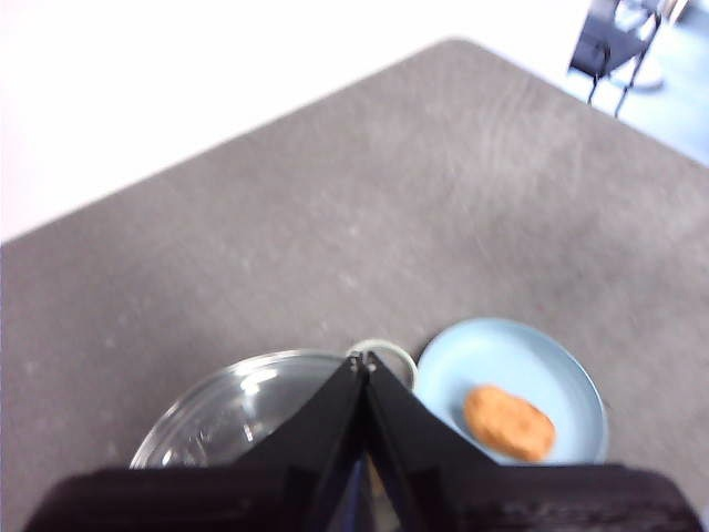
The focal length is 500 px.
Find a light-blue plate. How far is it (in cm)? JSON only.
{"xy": [554, 367], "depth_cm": 58.1}
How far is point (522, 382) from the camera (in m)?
0.573
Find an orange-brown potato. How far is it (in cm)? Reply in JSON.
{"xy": [509, 421], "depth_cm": 49.0}
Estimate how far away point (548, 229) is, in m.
0.732
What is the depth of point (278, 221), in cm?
72.0
